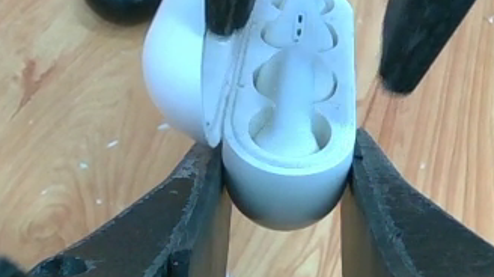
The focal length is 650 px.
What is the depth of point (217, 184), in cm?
11.2
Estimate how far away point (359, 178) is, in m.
0.12
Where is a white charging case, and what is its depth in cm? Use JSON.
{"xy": [250, 89], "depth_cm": 12.0}
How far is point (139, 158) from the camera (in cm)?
25.0
